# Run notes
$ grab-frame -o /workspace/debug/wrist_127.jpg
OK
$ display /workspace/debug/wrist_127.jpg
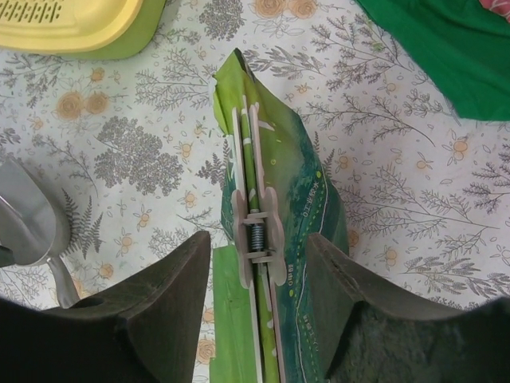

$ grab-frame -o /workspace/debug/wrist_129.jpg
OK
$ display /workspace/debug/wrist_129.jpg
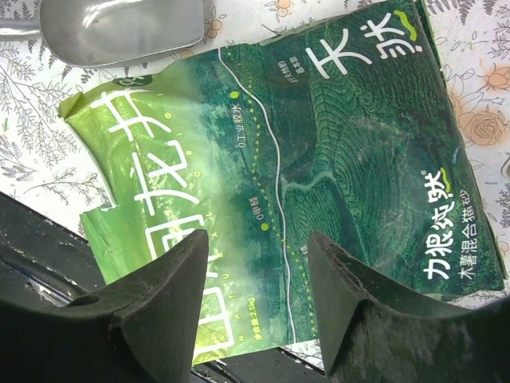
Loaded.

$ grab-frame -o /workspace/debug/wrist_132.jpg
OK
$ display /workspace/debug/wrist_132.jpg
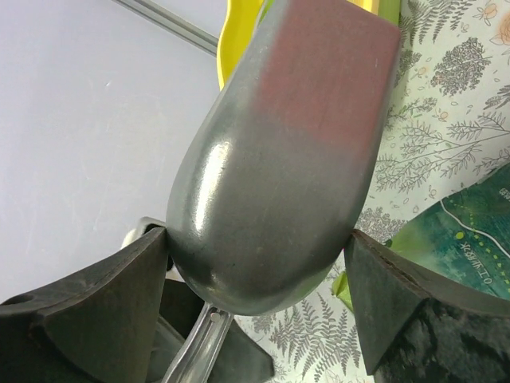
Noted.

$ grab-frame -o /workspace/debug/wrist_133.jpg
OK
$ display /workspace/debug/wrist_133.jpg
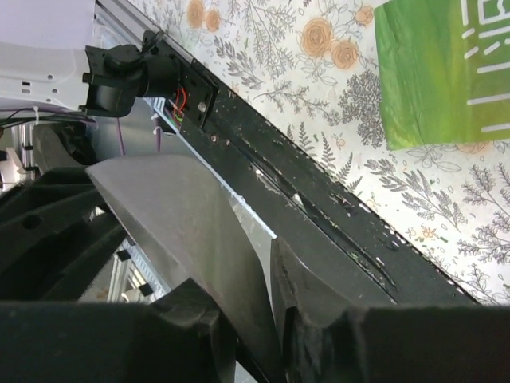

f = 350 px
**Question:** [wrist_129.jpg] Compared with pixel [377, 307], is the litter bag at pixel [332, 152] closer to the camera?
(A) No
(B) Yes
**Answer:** A

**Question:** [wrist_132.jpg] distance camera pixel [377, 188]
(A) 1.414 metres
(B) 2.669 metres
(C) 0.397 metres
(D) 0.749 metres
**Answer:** C

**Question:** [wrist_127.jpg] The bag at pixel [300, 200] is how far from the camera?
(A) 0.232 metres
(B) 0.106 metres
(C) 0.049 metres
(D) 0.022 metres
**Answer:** A

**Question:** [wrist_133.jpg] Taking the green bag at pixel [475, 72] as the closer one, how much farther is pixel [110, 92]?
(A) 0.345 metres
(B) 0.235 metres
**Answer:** B

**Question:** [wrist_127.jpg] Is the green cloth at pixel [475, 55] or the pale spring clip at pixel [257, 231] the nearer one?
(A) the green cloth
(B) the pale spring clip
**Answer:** B

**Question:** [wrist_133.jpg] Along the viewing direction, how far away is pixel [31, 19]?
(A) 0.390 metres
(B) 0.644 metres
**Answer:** B

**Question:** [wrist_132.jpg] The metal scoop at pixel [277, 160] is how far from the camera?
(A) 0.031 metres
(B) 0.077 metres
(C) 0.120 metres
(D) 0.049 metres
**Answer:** C

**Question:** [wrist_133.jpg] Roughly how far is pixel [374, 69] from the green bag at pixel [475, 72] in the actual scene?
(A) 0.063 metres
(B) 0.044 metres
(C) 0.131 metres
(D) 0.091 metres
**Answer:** C

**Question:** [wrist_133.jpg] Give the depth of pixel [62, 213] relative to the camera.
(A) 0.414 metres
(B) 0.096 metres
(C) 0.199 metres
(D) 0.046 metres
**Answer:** C

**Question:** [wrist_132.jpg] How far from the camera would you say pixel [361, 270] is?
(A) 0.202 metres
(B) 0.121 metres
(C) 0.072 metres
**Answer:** B

